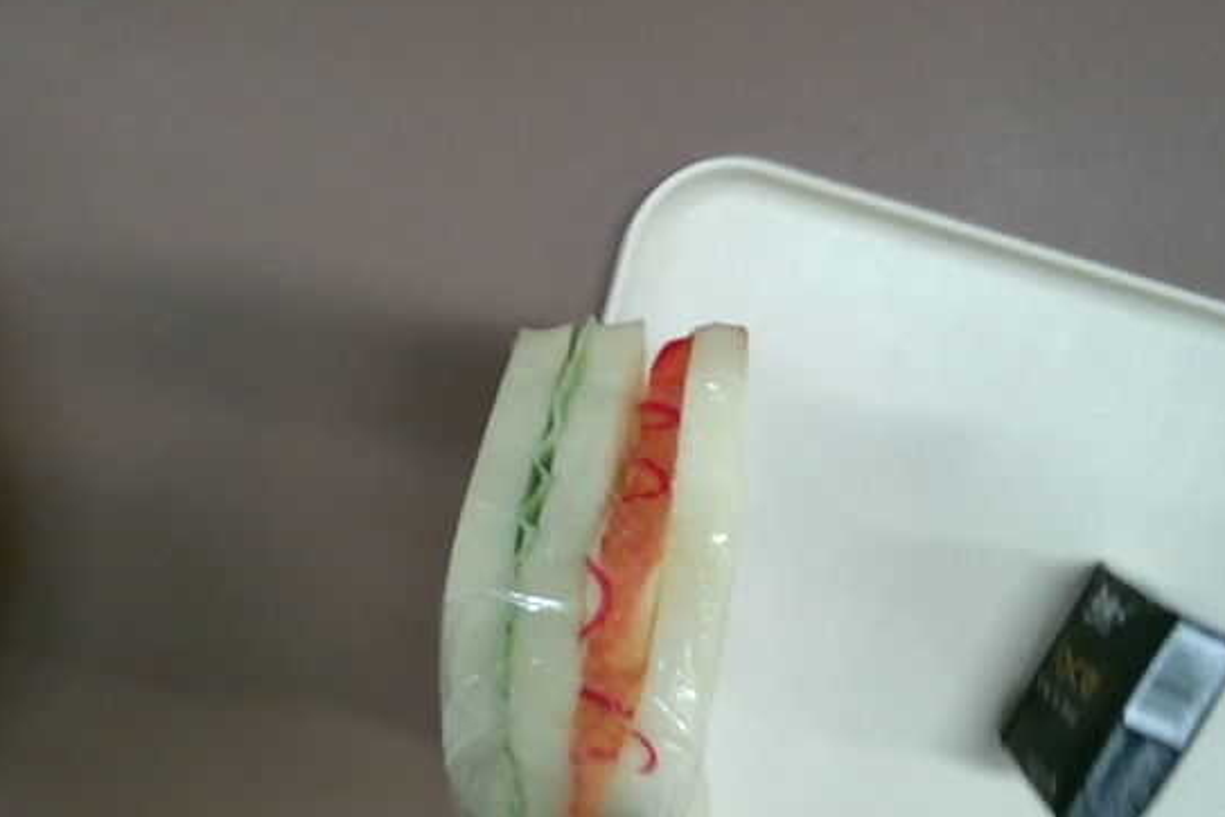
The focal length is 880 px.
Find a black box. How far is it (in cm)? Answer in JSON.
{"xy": [1117, 700], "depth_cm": 25.4}
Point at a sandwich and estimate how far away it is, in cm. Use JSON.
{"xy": [598, 594], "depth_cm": 13.6}
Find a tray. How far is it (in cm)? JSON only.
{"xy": [948, 459], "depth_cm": 29.1}
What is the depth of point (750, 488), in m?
0.294
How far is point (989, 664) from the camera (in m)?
0.304
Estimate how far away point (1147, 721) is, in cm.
24.9
